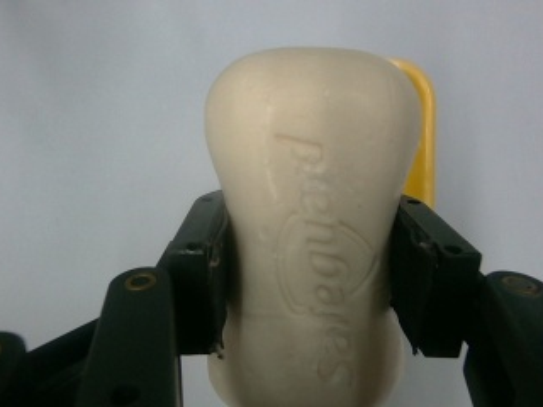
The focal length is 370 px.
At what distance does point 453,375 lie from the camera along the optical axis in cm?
21.3

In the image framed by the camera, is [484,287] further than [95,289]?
No

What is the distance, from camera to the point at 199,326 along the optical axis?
0.07m

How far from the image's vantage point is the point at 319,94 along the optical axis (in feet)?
0.21

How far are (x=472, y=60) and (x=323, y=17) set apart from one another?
0.321 ft

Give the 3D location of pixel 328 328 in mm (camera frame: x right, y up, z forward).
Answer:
(11, -24, 71)

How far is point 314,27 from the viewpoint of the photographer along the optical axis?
0.731ft

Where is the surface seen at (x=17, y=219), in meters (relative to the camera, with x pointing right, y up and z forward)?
(-0.138, -0.009, 0.199)

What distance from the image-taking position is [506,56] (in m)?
0.23

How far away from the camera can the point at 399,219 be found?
0.258 ft

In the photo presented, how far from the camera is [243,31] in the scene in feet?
0.72

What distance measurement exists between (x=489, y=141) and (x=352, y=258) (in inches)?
8.01

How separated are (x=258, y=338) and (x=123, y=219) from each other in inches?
6.06

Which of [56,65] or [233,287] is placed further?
[56,65]

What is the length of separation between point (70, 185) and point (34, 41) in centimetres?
8.6

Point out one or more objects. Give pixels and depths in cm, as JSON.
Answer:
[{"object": "yellow soap dish", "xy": [425, 168], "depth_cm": 18.3}]

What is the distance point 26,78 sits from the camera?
0.21 meters

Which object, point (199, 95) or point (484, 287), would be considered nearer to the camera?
point (484, 287)
